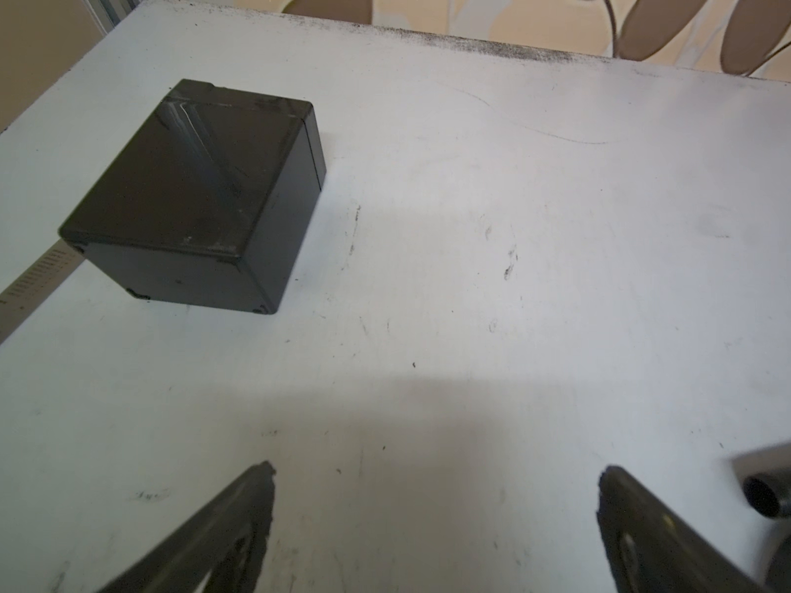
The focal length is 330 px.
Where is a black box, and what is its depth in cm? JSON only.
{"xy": [195, 195], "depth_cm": 14.2}
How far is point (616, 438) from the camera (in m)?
0.15
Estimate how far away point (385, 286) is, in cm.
17.9
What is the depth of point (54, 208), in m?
0.18
